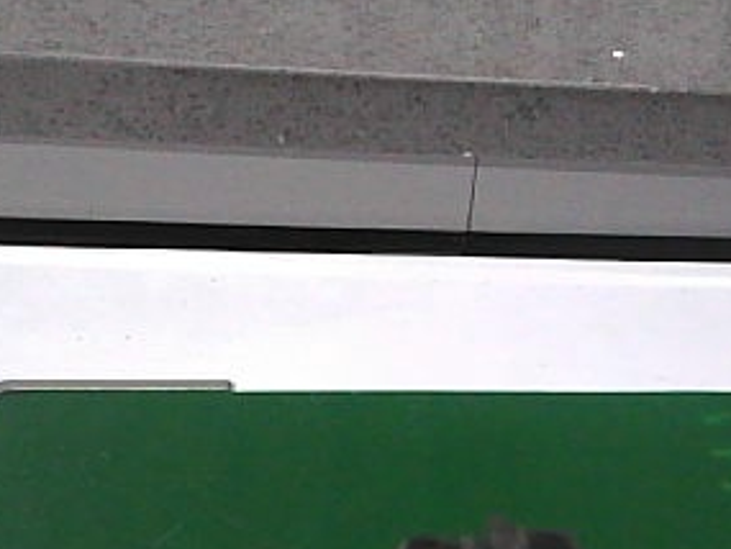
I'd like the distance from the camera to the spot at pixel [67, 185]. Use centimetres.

about 59.6 centimetres

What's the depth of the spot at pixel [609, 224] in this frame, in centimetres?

about 61.3 centimetres

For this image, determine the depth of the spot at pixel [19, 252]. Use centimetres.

about 59.9 centimetres

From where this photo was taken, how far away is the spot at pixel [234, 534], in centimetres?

about 36.9 centimetres

